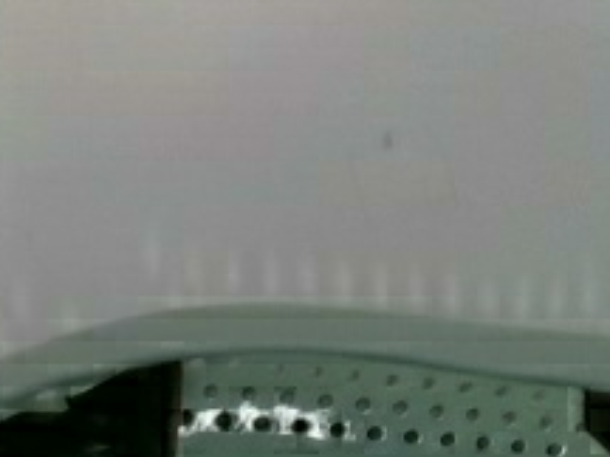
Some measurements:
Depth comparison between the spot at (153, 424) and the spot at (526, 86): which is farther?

The spot at (526, 86) is the more distant one.

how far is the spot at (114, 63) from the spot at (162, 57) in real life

About 1.0 centimeters.

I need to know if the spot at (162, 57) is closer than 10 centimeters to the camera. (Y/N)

N

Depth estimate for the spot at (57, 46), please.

Estimated at 17.8 centimeters.

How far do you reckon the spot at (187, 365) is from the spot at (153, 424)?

About 6.2 centimeters.

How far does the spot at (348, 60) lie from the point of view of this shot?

I'd say 17.8 centimeters.

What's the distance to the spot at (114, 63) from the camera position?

17.8 centimeters.

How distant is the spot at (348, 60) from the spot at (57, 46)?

Approximately 6.1 centimeters.

